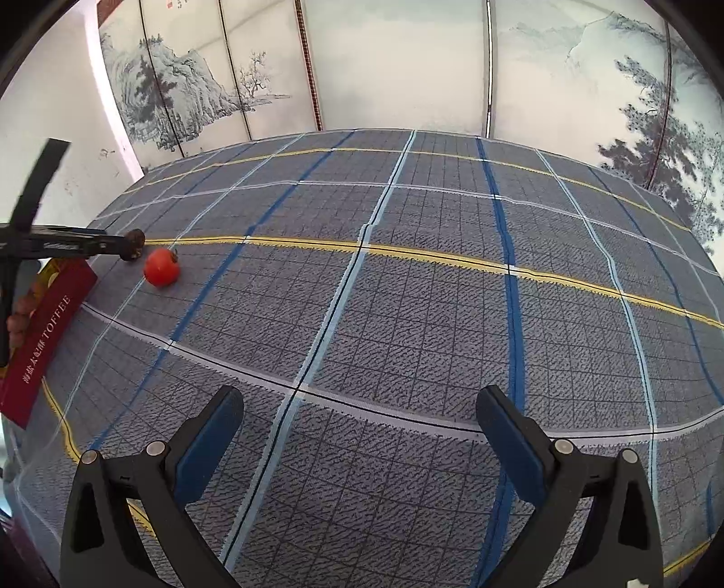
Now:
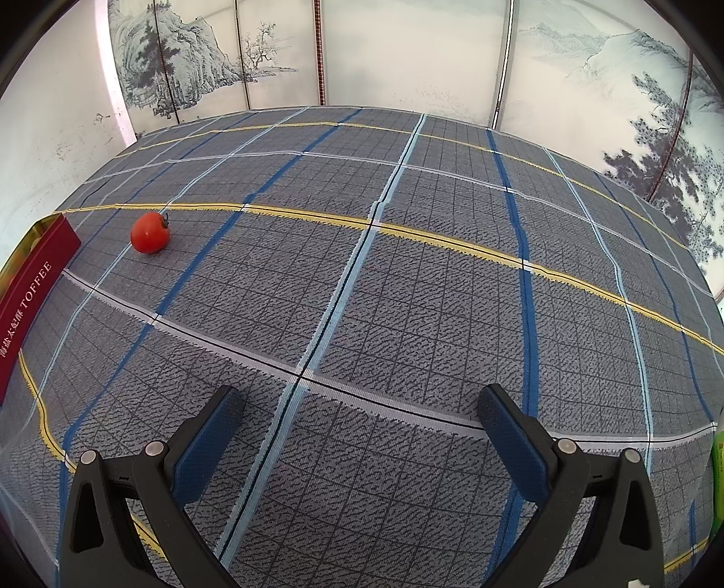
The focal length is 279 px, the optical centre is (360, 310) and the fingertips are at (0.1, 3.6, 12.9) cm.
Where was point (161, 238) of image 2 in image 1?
[172, 271]
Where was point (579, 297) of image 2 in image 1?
[569, 295]
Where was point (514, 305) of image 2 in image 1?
[499, 310]
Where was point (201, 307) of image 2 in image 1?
[210, 332]
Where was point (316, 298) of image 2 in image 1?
[311, 319]
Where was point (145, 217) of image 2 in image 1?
[156, 253]
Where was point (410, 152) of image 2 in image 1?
[400, 171]
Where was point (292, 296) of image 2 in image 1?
[290, 318]
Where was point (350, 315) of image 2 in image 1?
[341, 332]
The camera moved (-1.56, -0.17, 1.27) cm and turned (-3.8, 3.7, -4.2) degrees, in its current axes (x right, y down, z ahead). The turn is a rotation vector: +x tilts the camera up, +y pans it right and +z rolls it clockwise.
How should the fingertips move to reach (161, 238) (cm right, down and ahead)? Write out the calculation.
In image 1: (172, 271)
Lens distortion: too large to triangulate
Estimated depth ≈ 16.6 cm
Right of the camera ≈ -14.9 cm
Down from the camera ≈ -5.4 cm
Offset = (right, down, depth) − fingertips = (-14.9, -5.4, 16.6) − (0.1, 3.6, 12.9) = (-15.0, -9.0, 3.7) cm
Between the fingers? no
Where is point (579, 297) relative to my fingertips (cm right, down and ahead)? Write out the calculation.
In image 1: (569, 295)
Lens distortion: too large to triangulate
Estimated depth ≈ 14.5 cm
Right of the camera ≈ 14.8 cm
Down from the camera ≈ -0.9 cm
Offset = (right, down, depth) − fingertips = (14.8, -0.9, 14.5) − (0.1, 3.6, 12.9) = (14.7, -4.5, 1.6) cm
Between the fingers? no
